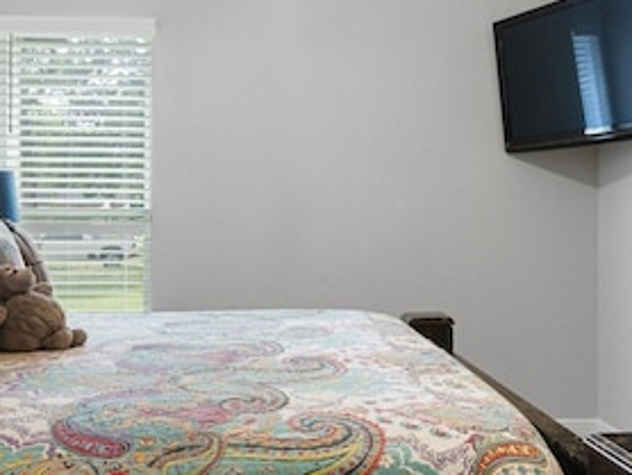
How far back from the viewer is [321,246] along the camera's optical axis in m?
4.45

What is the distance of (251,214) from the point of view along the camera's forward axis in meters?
4.41

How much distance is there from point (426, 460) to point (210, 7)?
3.40 metres

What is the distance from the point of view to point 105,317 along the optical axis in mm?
2950

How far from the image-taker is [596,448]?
1.48 meters

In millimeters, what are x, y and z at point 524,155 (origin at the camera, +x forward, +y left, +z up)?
(4553, -1124, 446)

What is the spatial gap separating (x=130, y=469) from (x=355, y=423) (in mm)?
410

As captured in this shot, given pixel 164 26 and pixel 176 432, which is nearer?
pixel 176 432

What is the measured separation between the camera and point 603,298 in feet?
15.0

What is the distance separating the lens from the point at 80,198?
437 cm

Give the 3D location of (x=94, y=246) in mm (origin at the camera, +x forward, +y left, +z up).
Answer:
(4393, 1192, -48)

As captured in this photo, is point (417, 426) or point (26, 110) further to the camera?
point (26, 110)

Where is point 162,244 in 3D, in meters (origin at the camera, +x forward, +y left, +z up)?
(4.37, 0.82, -0.04)

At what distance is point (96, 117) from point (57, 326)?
2.32 meters

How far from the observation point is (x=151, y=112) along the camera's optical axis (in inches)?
171

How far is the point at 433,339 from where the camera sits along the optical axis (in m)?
2.83

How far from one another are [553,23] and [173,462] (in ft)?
11.0

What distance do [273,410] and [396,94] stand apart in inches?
122

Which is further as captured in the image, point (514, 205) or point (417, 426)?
point (514, 205)

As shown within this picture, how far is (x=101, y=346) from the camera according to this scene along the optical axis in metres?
2.32

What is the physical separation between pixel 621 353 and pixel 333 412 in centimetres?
318
